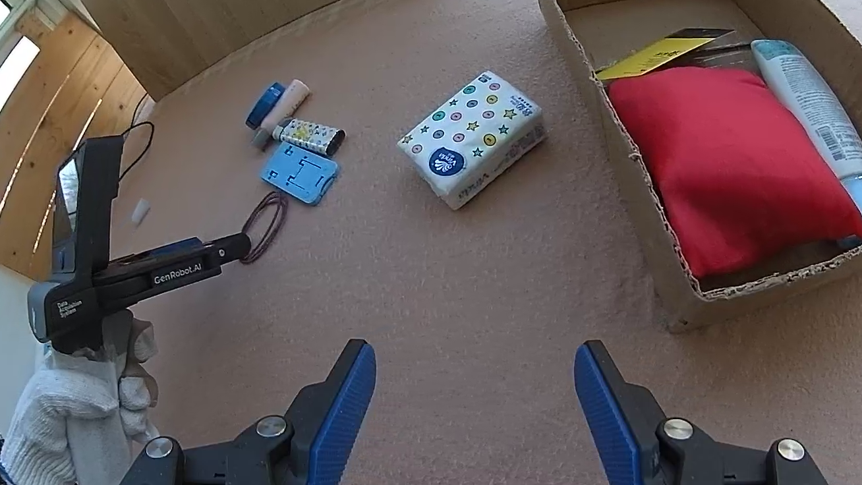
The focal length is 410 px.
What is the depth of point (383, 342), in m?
0.221
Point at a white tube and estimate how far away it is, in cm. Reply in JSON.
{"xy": [813, 121], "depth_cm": 15.5}
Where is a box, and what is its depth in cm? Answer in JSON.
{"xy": [603, 101], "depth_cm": 16.5}
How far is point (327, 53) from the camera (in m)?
0.365
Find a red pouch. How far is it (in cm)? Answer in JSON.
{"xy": [727, 161], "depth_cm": 13.5}
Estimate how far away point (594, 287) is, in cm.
19.7
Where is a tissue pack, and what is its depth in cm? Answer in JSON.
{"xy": [474, 137], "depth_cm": 22.1}
